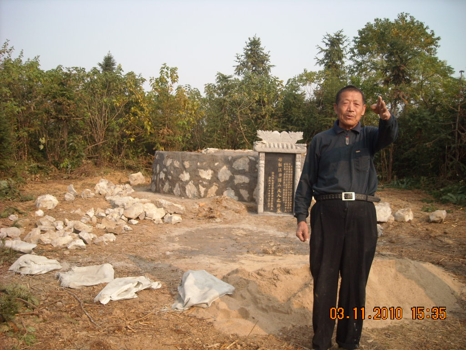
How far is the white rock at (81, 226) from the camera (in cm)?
578.4
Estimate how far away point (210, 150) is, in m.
10.222
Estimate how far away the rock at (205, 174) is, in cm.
790.0
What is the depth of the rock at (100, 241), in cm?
543.0
